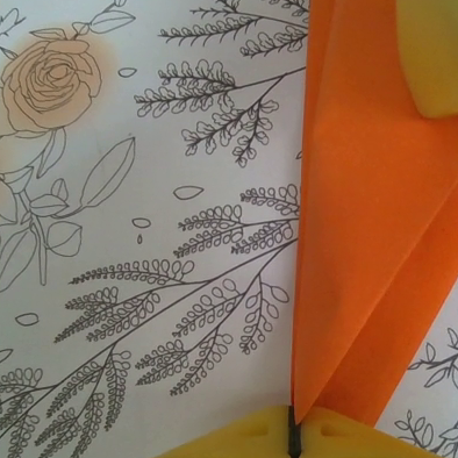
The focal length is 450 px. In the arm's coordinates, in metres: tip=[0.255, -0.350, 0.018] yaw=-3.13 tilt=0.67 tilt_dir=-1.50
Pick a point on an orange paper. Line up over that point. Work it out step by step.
Orange paper: at (392, 227)
Spot straight below the gripper: (295, 425)
Offset right in the picture ≈ 0.020 m
Offset up in the picture ≈ 0.040 m
Picture right, in the arm's axes = (cos(yaw), sin(yaw)) = (cos(-3.13), sin(-3.13)) = (-1.000, -0.012)
Picture up, in the arm's axes = (-sin(yaw), cos(yaw)) = (0.012, -1.000)
Move = offset right · picture right + offset up · picture up = 0.020 · (-1.000, -0.012) + 0.040 · (0.012, -1.000) = (-0.020, -0.040) m
Target = tip + move = (0.255, -0.350) + (-0.020, -0.040) = (0.235, -0.390) m
Length of the move = √((-0.020)² + (-0.040)²) = 0.045 m
Lined up to begin with (within 0.02 m)? 0.045 ≥ 0.02, so no
